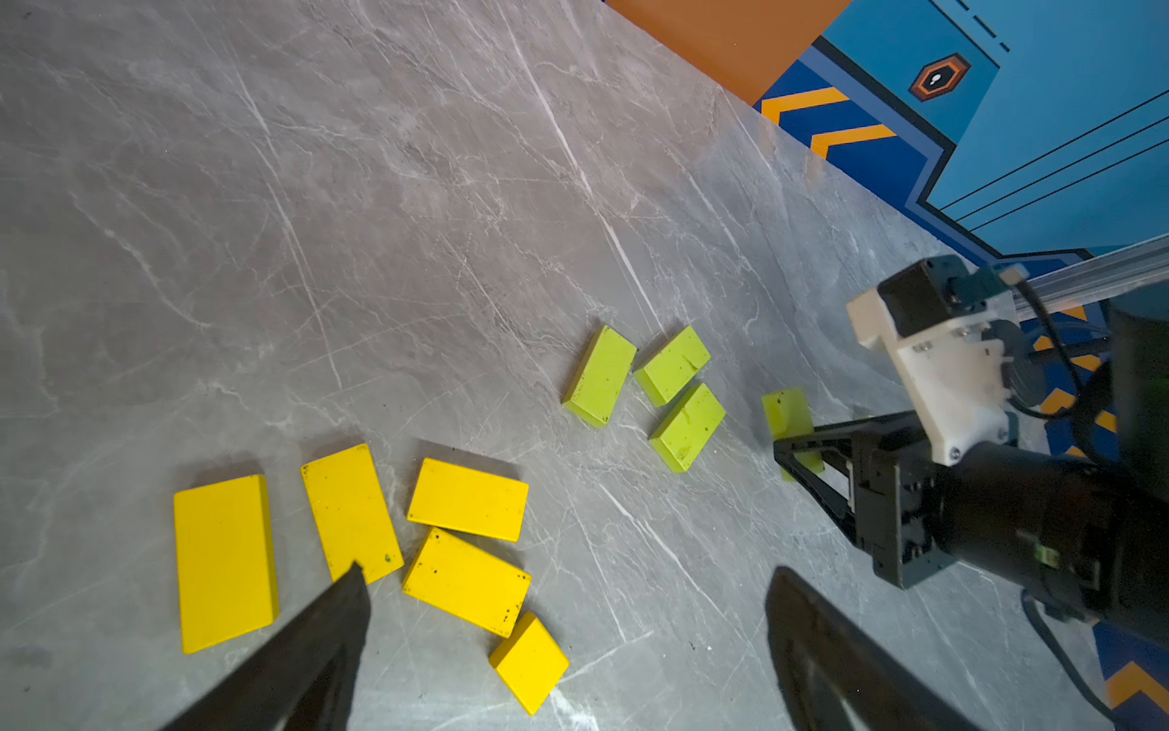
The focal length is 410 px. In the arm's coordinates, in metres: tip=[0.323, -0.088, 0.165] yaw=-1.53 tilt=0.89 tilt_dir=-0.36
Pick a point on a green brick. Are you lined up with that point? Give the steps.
Green brick: at (594, 389)
Spot straight below the gripper: (459, 546)
Offset right in the picture ≈ 0.080 m
Offset up in the picture ≈ 0.086 m
Picture right, in the arm's axes = (cos(yaw), sin(yaw)) = (cos(-1.53), sin(-1.53)) = (0.041, -0.999)
Picture up, in the arm's axes = (-sin(yaw), cos(yaw)) = (0.999, 0.041)
Move = offset right × picture right + offset up × picture up = 0.080 × (0.041, -0.999) + 0.086 × (0.999, 0.041) = (0.089, -0.076) m
Goal = tip + move = (0.323, -0.088) + (0.089, -0.076) = (0.412, -0.164) m
Length of the move = √(0.089² + (-0.076)²) = 0.117 m
Lined up (within 0.02 m)? 0.117 ≥ 0.02, so no
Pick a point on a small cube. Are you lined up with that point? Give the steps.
Small cube: at (530, 661)
Spot straight below the gripper: (459, 546)
Offset right in the picture ≈ 0.040 m
Offset up in the picture ≈ -0.053 m
Picture right, in the arm's axes = (cos(yaw), sin(yaw)) = (cos(-1.53), sin(-1.53)) = (0.041, -0.999)
Picture up, in the arm's axes = (-sin(yaw), cos(yaw)) = (0.999, 0.041)
Move = offset right × picture right + offset up × picture up = 0.040 × (0.041, -0.999) + (-0.053) × (0.999, 0.041) = (-0.051, -0.042) m
Goal = tip + move = (0.323, -0.088) + (-0.051, -0.042) = (0.272, -0.130) m
Length of the move = √((-0.051)² + (-0.042)²) = 0.066 m
Lined up (within 0.02 m)? 0.066 ≥ 0.02, so no
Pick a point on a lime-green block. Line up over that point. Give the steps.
Lime-green block: at (679, 440)
Spot straight below the gripper: (459, 546)
Offset right in the picture ≈ 0.145 m
Offset up in the picture ≈ 0.058 m
Picture right, in the arm's axes = (cos(yaw), sin(yaw)) = (cos(-1.53), sin(-1.53)) = (0.041, -0.999)
Picture up, in the arm's axes = (-sin(yaw), cos(yaw)) = (0.999, 0.041)
Move = offset right × picture right + offset up × picture up = 0.145 × (0.041, -0.999) + 0.058 × (0.999, 0.041) = (0.064, -0.142) m
Goal = tip + move = (0.323, -0.088) + (0.064, -0.142) = (0.387, -0.230) m
Length of the move = √(0.064² + (-0.142)²) = 0.156 m
Lined up before moving (within 0.02 m)? 0.156 ≥ 0.02, so no
